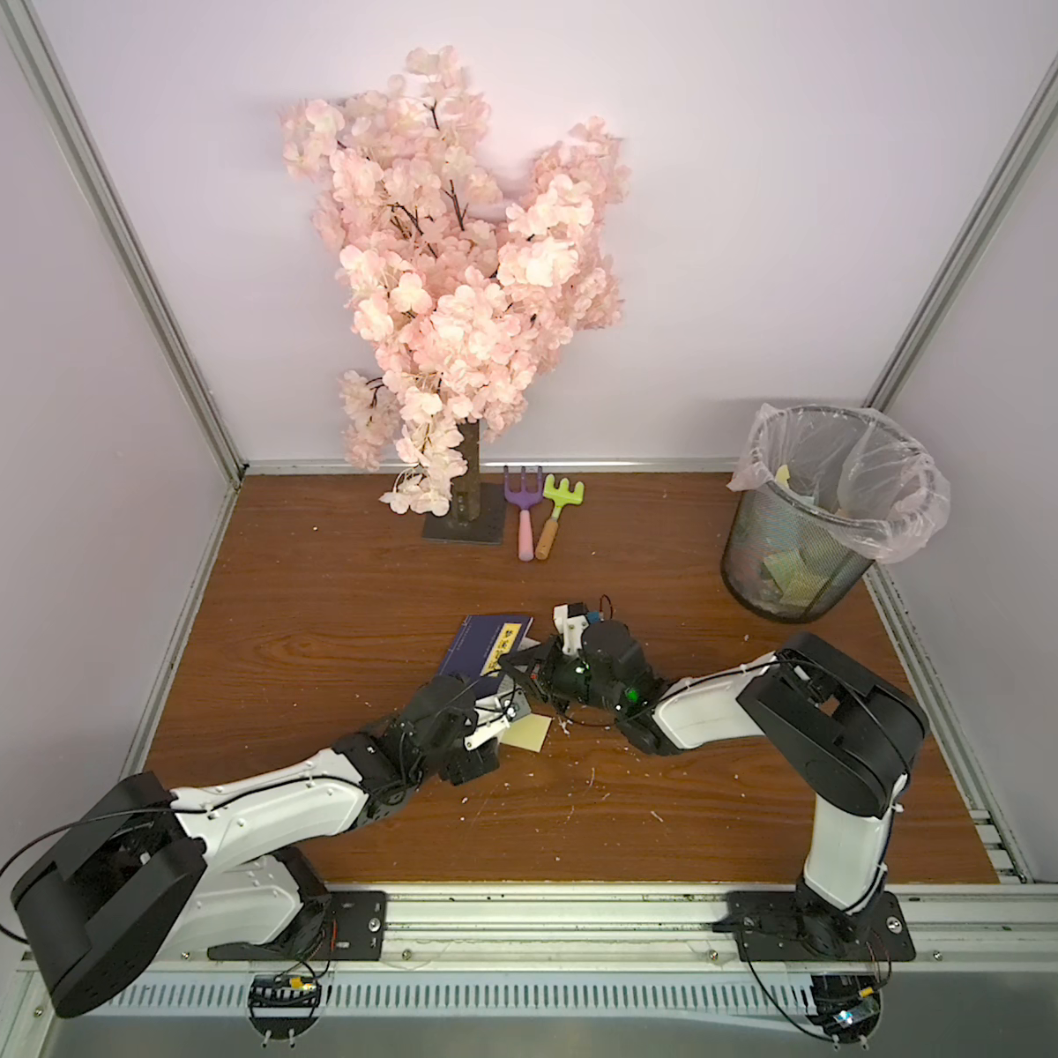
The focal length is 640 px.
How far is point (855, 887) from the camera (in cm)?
60.1
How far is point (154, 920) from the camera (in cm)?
42.5
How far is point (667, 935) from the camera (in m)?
0.76
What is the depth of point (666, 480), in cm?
122.5
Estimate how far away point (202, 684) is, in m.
0.97
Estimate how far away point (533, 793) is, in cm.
85.4
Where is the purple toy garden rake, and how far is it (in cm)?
(524, 498), 118.7 cm
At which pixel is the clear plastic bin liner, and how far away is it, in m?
(860, 476), 0.949 m
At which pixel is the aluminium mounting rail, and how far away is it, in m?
(443, 955), 0.740 m
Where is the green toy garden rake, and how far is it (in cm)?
(559, 497), 118.7 cm
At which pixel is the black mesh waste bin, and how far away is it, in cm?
(782, 559), 94.1 cm
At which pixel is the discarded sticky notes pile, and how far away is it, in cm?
(800, 585), 91.7 cm
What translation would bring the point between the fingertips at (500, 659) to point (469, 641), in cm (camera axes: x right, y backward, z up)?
-4.7, -7.5, 1.1
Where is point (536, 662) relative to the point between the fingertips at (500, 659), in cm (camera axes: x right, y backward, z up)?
4.6, 9.0, 1.5
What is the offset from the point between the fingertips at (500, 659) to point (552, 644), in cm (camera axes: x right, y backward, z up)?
6.8, 7.5, 3.4
